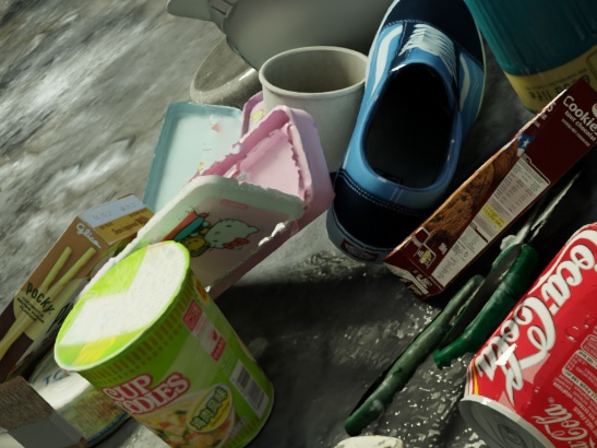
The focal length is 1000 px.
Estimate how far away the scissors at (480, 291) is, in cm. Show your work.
Edges: (580, 171), (347, 433)
Real size parallel to the image plane ≈ 18.5 cm
Size in pixels = √((580 - 347)² + (433 - 171)²) = 351 px
Distance = focal length × real size / size in pixels = 1000 × 18.5 / 351 = 52.7 cm
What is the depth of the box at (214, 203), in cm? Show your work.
Edges: (89, 286), (295, 109)
Real size parallel to the image plane ≈ 17.8 cm
Size in pixels = √((295 - 89)² + (286 - 109)²) = 272 px
Distance = focal length × real size / size in pixels = 1000 × 17.8 / 272 = 65.4 cm
